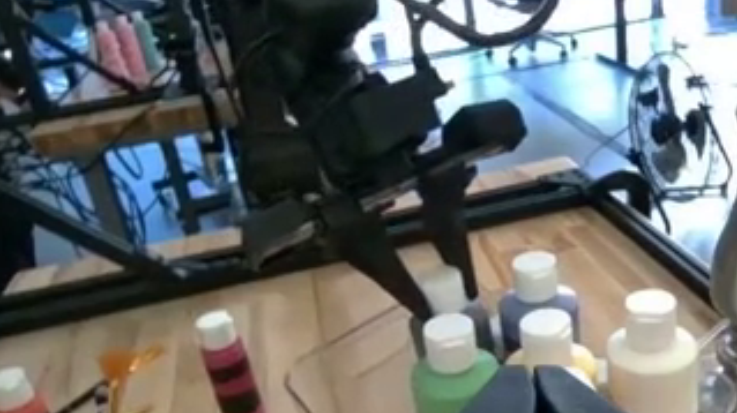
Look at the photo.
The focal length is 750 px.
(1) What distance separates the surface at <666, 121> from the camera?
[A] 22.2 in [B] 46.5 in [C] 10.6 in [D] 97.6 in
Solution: D
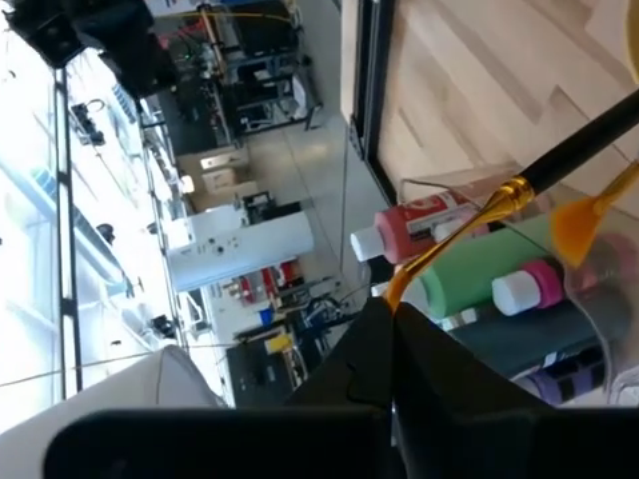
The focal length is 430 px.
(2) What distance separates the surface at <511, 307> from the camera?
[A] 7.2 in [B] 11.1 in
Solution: B
